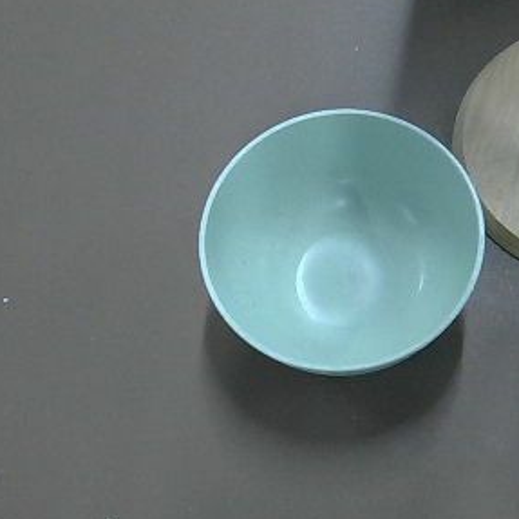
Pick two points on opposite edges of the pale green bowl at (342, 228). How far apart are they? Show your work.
Actual span ≈ 13.1 cm
Edge pixels: (216, 303), (467, 178)
Span in the image = √((467 − 216)² + (303 − 178)²) = 280 px
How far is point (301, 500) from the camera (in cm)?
41.5
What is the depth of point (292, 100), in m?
0.474
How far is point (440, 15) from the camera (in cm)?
48.2
